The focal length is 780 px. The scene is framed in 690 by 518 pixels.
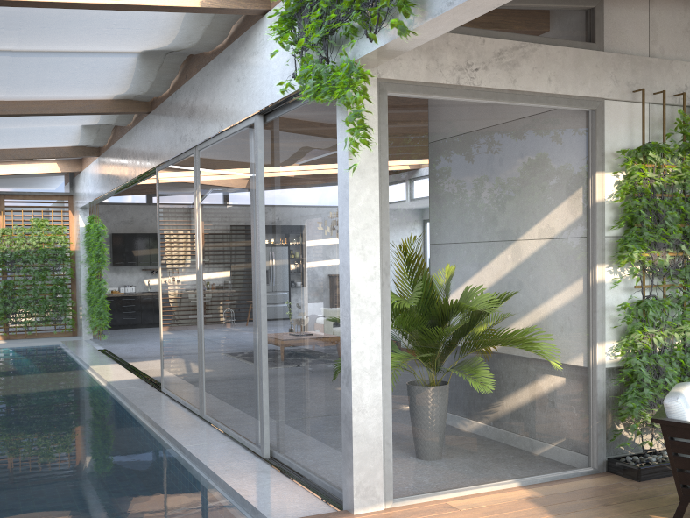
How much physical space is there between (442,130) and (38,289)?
13416mm

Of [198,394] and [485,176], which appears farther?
[198,394]

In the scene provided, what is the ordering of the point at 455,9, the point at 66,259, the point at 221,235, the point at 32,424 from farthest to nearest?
1. the point at 66,259
2. the point at 32,424
3. the point at 221,235
4. the point at 455,9

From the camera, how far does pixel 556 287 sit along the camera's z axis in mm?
5440

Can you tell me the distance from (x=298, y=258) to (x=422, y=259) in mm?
1080

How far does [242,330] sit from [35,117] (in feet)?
17.2

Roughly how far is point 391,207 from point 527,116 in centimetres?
123

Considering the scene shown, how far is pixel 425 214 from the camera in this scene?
4978 mm

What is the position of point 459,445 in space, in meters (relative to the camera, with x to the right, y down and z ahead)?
(0.75, 1.22, 5.08)

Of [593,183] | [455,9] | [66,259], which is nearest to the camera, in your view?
[455,9]

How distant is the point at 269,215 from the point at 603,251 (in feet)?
8.28

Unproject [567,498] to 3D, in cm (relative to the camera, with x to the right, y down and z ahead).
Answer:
(143, 153, 498)

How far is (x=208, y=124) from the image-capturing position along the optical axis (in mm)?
7294

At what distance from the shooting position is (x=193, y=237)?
312 inches

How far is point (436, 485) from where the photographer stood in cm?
500

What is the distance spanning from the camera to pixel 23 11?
5766mm

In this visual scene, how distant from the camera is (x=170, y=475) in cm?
589

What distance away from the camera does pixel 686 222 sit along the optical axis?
5.70 m

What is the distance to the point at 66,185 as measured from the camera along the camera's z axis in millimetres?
16740

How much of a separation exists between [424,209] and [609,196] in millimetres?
1527

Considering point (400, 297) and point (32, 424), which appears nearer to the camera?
point (400, 297)

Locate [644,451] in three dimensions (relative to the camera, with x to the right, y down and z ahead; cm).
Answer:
(213, 137, 557)

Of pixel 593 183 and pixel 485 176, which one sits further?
pixel 593 183
